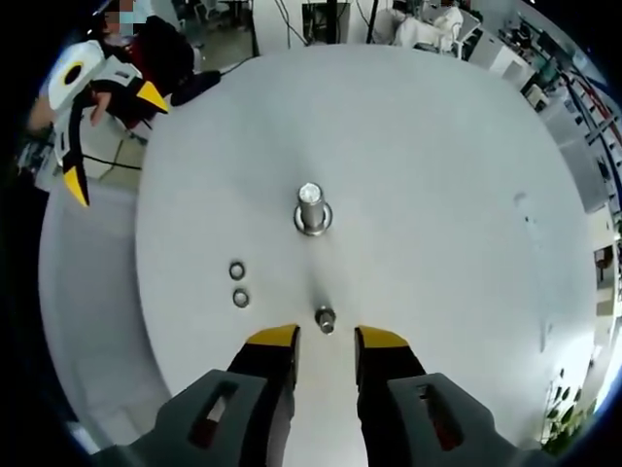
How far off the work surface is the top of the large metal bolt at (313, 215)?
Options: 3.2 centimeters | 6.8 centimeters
6.8 centimeters
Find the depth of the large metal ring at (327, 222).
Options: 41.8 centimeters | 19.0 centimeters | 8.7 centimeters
19.0 centimeters
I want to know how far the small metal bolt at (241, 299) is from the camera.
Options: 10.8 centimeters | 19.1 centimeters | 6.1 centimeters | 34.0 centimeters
19.1 centimeters
